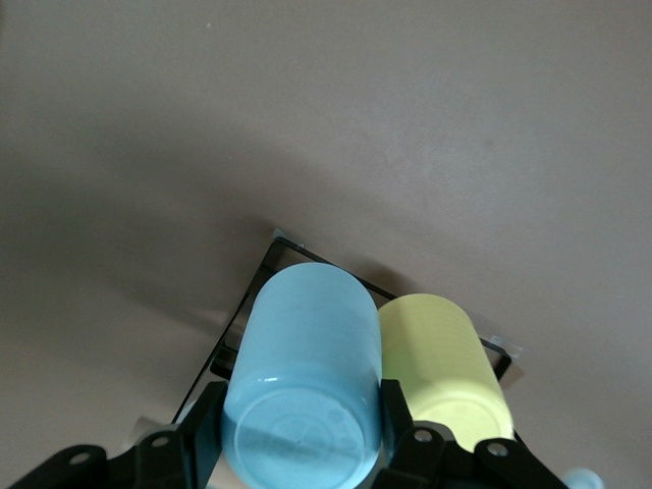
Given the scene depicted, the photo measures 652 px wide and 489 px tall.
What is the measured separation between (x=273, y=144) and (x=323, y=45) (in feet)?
0.263

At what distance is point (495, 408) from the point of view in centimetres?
18.3

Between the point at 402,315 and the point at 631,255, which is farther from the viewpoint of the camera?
the point at 631,255

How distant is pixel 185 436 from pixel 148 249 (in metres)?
0.237

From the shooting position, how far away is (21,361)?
344mm

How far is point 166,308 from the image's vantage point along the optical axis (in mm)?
335

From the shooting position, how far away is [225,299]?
333 mm

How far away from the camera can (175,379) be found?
350 mm

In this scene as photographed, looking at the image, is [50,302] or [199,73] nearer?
[199,73]

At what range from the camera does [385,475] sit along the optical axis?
0.296 ft

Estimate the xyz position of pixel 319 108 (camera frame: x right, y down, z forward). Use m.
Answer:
(-0.007, -0.106, 0.298)

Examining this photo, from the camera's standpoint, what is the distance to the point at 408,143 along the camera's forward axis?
0.305 metres

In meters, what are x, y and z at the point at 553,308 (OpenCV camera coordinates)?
(0.194, 0.051, 0.339)

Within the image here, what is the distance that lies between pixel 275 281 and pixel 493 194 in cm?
20.4

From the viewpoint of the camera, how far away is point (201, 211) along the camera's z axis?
12.43 inches

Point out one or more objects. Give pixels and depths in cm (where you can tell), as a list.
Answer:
- light blue cup [311,336]: 15.0 cm
- black wire rack [253,292]
- yellow cup [444,368]: 19.3 cm

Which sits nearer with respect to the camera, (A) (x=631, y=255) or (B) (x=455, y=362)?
(B) (x=455, y=362)

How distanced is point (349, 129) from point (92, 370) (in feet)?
0.999
